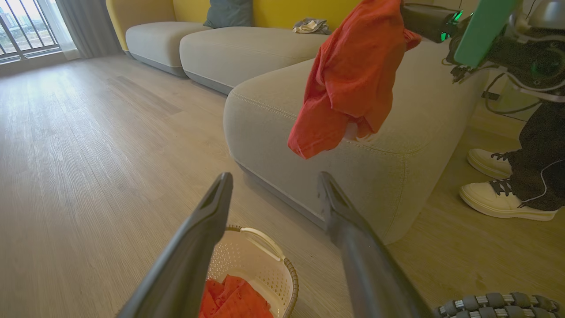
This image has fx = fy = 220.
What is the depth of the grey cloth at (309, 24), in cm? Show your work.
Real size ≈ 19.1 cm
Edges: (294, 24), (328, 26)
Apparent size = √((328 - 294)² + (26 - 24)²) = 34 px
Depth = focal length × real size / apparent size = 220 × 19.1 / 34 = 123.6 cm
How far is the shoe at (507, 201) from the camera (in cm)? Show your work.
Real size ≈ 10.7 cm
Edges: (507, 217), (509, 183)
Apparent size = √((509 - 507)² + (217 - 183)²) = 34 px
Depth = focal length × real size / apparent size = 220 × 10.7 / 34 = 69.2 cm
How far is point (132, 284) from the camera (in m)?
0.517
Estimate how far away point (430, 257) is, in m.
0.570
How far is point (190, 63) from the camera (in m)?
1.487
